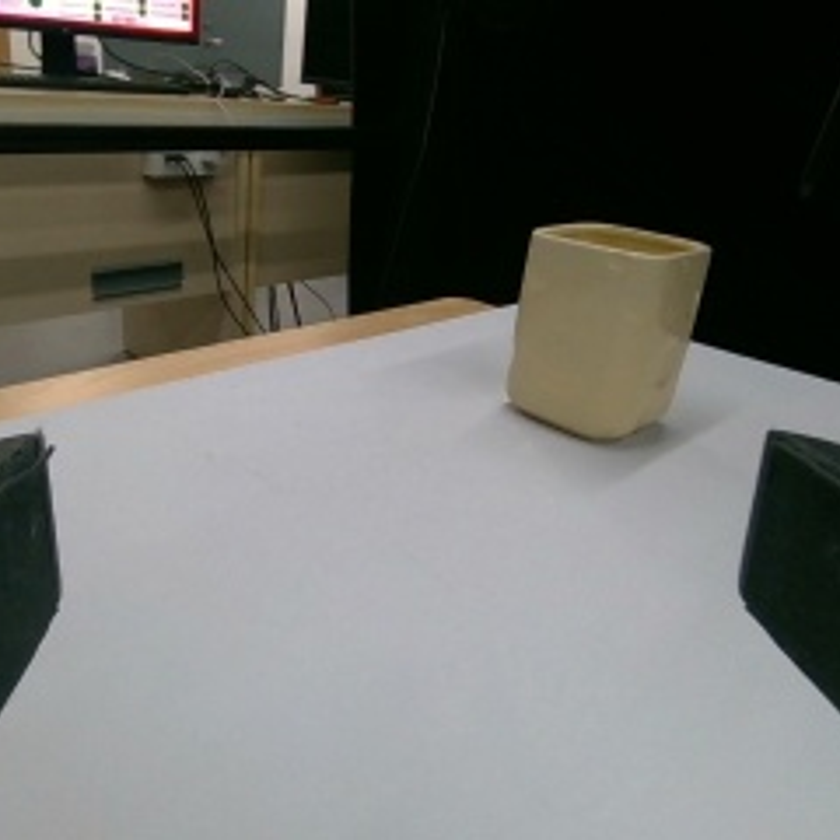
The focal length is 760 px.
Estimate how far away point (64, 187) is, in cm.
141.9
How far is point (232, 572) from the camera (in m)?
0.303
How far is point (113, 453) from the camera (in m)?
0.390
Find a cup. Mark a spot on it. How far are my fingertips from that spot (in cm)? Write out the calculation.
Where the fingertips would meet: at (380, 470), depth ≈ 11.4 cm
Cup: at (607, 327), depth ≈ 40.5 cm
Ahead = object depth - fingertip depth = 40.5 - 11.4 = 29.1 cm
Right of the fingertips ≈ 14.6 cm
Down from the fingertips ≈ -5.7 cm
Total distance = sqrt(ahead^2 + right^2 + down^2) = sqrt(29.1^2 + 14.6^2 + (-5.7)^2) = 33.1 cm
